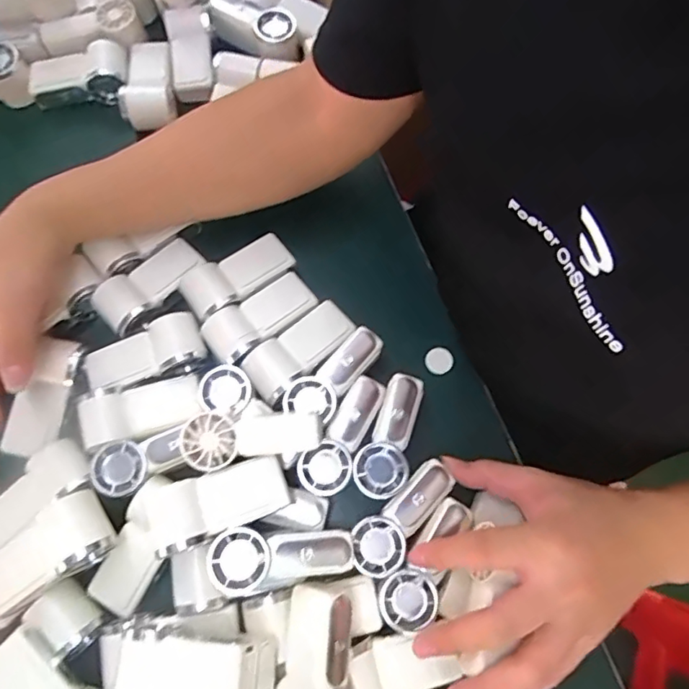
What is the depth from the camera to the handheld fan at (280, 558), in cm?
36.0
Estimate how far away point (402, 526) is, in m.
0.377
